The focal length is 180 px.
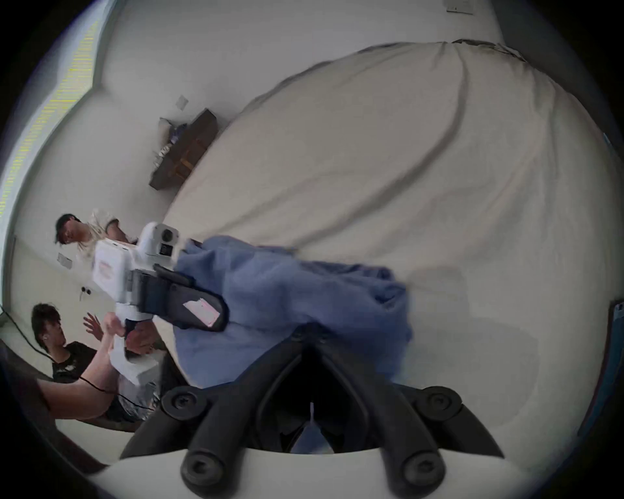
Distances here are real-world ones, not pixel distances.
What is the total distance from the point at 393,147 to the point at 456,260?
0.564 feet

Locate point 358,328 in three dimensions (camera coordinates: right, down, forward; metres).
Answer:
(0.029, 0.050, 0.108)

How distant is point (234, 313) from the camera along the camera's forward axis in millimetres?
145

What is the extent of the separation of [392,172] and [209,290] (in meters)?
0.242

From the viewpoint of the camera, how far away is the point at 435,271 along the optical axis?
5.36 inches

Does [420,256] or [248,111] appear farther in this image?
[248,111]

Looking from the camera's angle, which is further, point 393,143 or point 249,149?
point 249,149

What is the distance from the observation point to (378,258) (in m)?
0.169

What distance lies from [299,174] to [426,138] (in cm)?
20.4

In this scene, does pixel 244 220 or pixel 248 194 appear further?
pixel 248 194

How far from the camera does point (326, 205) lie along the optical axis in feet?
0.757

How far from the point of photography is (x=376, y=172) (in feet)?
0.691

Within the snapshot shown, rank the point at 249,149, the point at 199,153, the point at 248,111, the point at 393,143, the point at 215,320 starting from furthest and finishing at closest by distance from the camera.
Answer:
1. the point at 199,153
2. the point at 248,111
3. the point at 249,149
4. the point at 393,143
5. the point at 215,320

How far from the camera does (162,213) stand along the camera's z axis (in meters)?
1.718

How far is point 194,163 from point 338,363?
1791 millimetres

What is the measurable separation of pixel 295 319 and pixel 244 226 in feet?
0.770

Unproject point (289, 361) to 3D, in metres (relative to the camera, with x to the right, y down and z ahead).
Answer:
(-0.010, 0.049, 0.071)

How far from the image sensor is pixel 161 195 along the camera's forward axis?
1.665m

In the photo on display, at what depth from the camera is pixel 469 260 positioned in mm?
122

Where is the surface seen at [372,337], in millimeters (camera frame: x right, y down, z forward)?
(40, 57, 109)

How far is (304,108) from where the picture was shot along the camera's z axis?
17.18 inches

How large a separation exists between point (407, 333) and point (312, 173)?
24.9 centimetres

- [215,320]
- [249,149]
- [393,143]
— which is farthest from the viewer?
[249,149]
